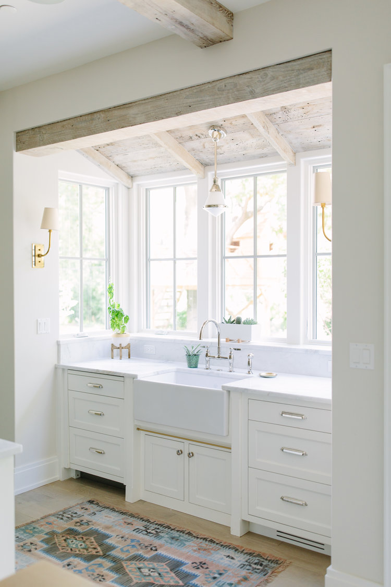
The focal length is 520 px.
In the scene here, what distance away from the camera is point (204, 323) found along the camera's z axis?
3453 millimetres

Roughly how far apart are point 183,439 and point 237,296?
1.18 meters

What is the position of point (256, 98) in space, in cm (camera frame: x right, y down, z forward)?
(30, -94, 250)

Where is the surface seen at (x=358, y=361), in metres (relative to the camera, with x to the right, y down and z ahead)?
(0.69, 0.29, 2.20)

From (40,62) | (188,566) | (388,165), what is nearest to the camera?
(388,165)

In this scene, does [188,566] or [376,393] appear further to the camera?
[188,566]

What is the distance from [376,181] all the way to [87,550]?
91.2 inches

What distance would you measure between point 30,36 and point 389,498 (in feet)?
9.51

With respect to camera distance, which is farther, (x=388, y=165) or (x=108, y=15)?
(x=108, y=15)

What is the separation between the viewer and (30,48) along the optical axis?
9.82 feet

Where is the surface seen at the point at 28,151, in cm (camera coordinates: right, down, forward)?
(-114, -97, 354)

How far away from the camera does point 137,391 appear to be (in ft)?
10.9

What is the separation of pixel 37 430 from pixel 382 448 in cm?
248

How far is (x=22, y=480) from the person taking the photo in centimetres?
354

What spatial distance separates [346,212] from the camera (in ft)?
7.32

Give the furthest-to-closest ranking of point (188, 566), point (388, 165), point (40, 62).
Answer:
1. point (40, 62)
2. point (188, 566)
3. point (388, 165)

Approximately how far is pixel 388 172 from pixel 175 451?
203 cm

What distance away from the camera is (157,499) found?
3.28m

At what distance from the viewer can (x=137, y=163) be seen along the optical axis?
418 centimetres

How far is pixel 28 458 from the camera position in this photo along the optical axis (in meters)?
3.61

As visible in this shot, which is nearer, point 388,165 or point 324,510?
point 388,165

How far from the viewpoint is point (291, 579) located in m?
2.43

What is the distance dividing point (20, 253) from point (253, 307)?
1.67 m
